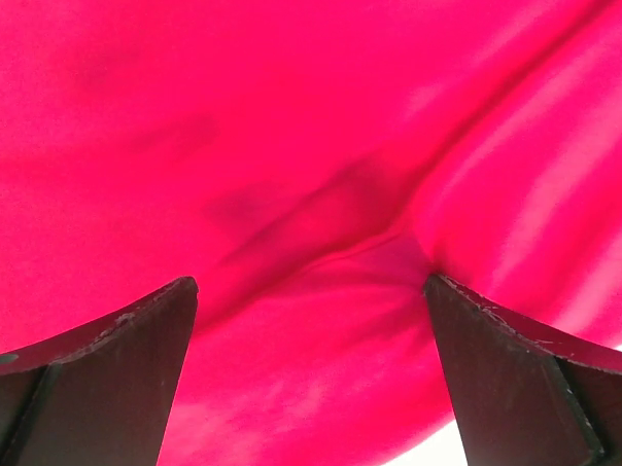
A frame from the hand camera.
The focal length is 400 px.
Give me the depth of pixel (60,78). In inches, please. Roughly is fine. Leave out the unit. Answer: 5
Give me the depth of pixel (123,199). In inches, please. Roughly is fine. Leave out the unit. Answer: 6
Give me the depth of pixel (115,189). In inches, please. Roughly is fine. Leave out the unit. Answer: 6
